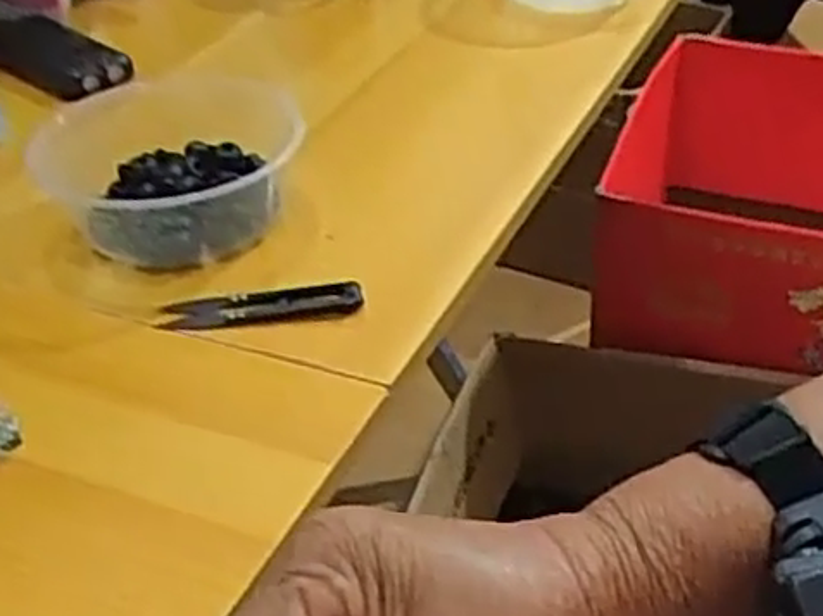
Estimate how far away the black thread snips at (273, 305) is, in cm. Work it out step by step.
Endpoints: (160, 323), (364, 301)
True size ~ 10.5 cm
Apparent size = sqrt((364 - 160)**2 + (323 - 301)**2) = 205 px
Focal length ~ 1120 px
Depth = focal length * true size / apparent size = 1120 * 10.5 / 205 = 57.4 cm
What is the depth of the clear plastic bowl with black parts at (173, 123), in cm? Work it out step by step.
Endpoints: (25, 152), (296, 152)
True size ~ 15.2 cm
Apparent size = 296 - 25 = 271 px
Depth = focal length * true size / apparent size = 1120 * 15.2 / 271 = 62.8 cm
